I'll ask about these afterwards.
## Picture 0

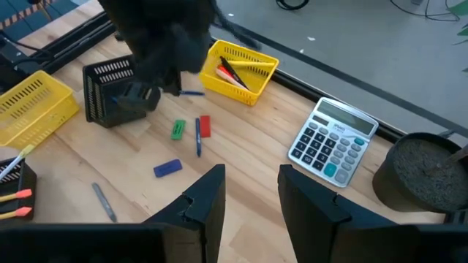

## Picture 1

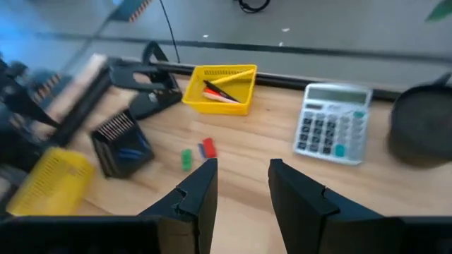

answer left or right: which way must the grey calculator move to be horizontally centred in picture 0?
Left
